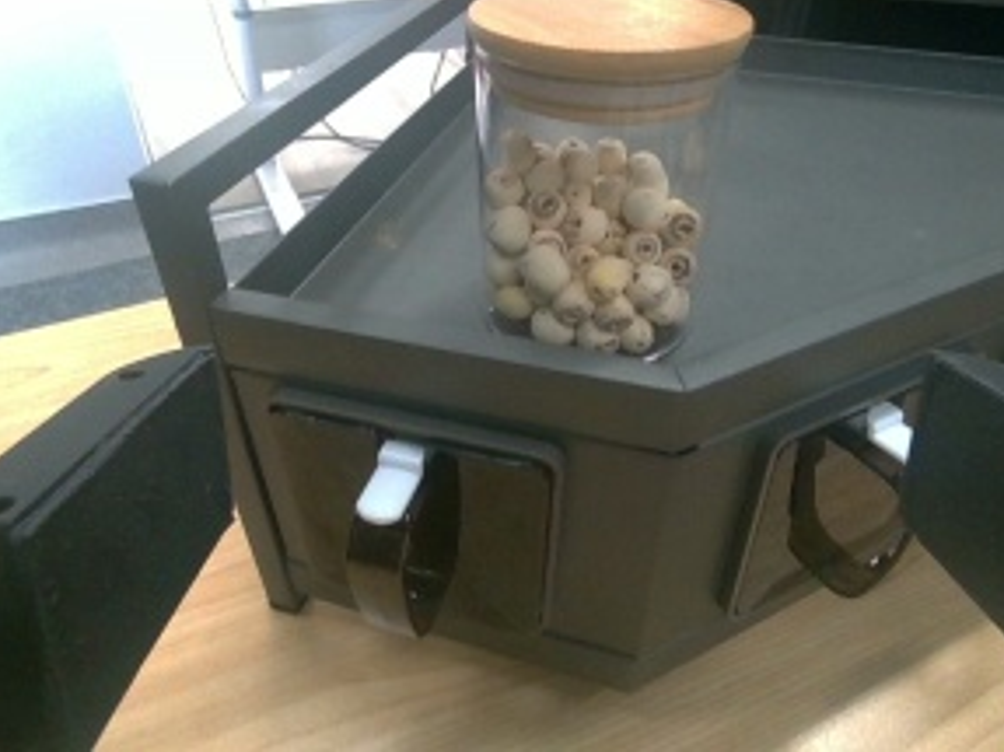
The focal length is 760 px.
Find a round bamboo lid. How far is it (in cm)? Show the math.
Pixel: (620, 33)
Edges: (474, 33), (750, 33)
Span in the image = 750 - 474 = 276 px
Physical span ≈ 6.0 cm
Distance from the camera = focal length · physical span / span in the image = 760 · 6.0 / 276 = 16.5 cm
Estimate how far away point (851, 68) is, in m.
0.391
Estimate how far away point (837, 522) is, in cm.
22.4
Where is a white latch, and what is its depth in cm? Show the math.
Pixel: (393, 480)
Edges: (375, 524), (411, 440)
Span in the image = √((411 - 375)² + (524 - 440)²) = 91 px
Physical span ≈ 2.4 cm
Distance from the camera = focal length · physical span / span in the image = 760 · 2.4 / 91 = 20.0 cm
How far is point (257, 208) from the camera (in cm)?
178.1
